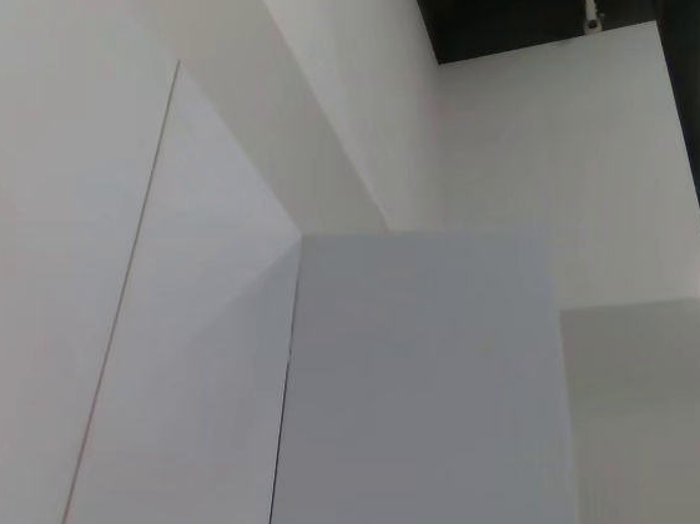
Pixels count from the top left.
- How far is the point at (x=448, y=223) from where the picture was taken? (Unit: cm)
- 245.4 centimeters
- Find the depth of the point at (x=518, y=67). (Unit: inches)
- 107.6 inches
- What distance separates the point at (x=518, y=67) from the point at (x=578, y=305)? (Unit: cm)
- 101.0 centimeters
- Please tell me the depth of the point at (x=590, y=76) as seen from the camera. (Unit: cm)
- 258.7 centimeters
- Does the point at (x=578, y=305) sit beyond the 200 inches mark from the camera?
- Nope
